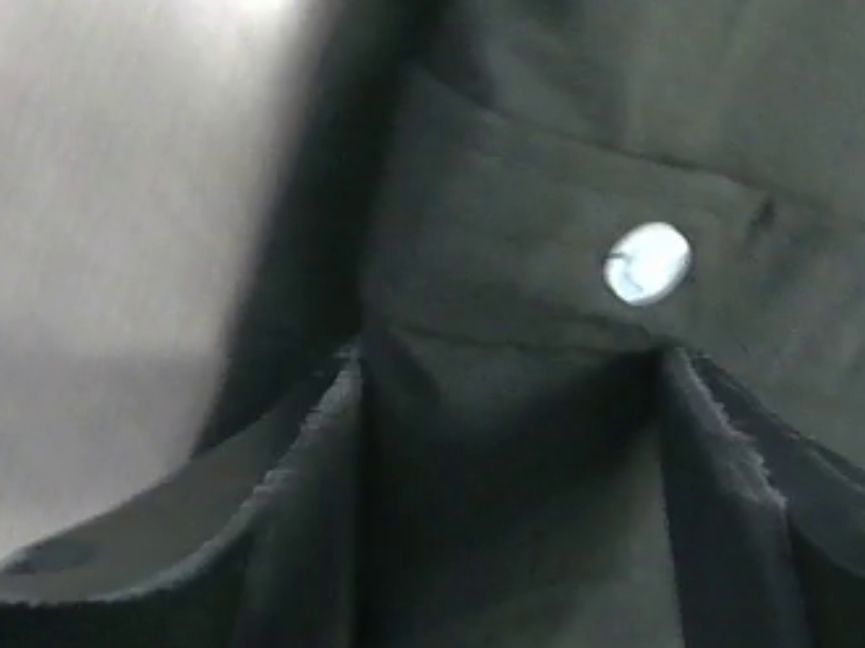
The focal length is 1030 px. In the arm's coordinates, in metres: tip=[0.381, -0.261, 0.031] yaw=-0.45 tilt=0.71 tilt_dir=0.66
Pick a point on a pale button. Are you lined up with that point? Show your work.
Pale button: at (649, 259)
Going straight down, the gripper lands at: (527, 363)
Error right in the image ≈ 0.015 m
Error up in the image ≈ 0.016 m
Image right, in the arm's axes = (cos(yaw), sin(yaw)) = (cos(-0.45), sin(-0.45)) = (0.900, -0.435)
Image up, in the arm's axes = (-sin(yaw), cos(yaw)) = (0.435, 0.900)
Move = error right · image right + error up · image up = 0.015 · (0.900, -0.435) + 0.016 · (0.435, 0.900) = (0.020, 0.008) m
Goal = tip + move = (0.381, -0.261) + (0.020, 0.008) = (0.401, -0.253) m
Distance to move = √(0.020² + 0.008²) = 0.022 m
Lined up (within 0.02 m)? 0.022 ≥ 0.02, so no
